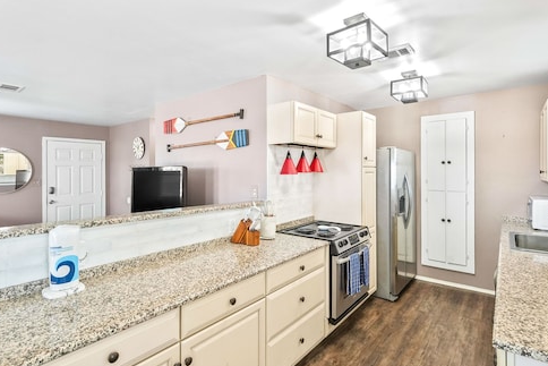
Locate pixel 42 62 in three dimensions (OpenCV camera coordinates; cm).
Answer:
(-199, -103, 261)

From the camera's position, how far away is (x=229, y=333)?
1714 mm

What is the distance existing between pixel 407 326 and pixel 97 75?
3.85 meters

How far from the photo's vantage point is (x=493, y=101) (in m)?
3.55

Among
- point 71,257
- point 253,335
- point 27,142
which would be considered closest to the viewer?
point 71,257

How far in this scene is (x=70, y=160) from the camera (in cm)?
561

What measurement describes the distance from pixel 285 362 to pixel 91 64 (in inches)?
114

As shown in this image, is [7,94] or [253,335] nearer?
[253,335]

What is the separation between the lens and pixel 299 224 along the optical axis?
11.0ft

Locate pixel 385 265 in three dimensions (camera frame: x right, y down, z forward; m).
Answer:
(1.26, 0.93, 3.50)

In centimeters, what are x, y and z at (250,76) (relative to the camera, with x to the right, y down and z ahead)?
(-23, -107, 303)

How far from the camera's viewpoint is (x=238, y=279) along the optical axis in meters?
1.74

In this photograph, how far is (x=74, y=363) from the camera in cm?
111

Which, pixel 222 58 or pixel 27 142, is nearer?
pixel 222 58

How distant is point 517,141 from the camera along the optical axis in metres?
3.44

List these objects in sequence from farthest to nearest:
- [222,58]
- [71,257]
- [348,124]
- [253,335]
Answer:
[348,124] → [222,58] → [253,335] → [71,257]

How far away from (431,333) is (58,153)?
6188mm

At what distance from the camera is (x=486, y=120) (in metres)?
3.61

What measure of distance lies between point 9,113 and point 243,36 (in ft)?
15.5

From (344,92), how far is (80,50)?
265 centimetres

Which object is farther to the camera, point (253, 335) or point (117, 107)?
point (117, 107)

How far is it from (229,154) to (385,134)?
7.63 feet

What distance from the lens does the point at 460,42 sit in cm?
222
